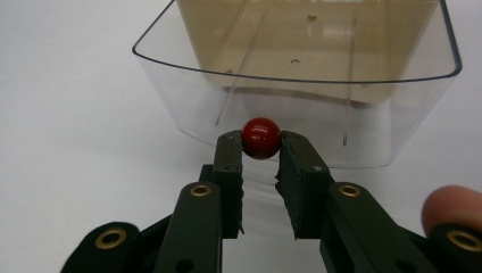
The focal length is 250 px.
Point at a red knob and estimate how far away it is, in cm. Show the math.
Position in the image: (262, 137)
Endpoints: (261, 117), (261, 158)
Size in pixels = 158 - 117 = 41 px
True size: about 1.6 cm
Distance = focal length * true size / size in pixels = 250 * 1.6 / 41 = 9.8 cm
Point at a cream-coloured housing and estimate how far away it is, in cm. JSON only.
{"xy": [307, 39], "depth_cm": 22.0}
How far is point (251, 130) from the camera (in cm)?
9.7
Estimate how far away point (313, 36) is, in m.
0.221
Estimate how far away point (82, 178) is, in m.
0.176
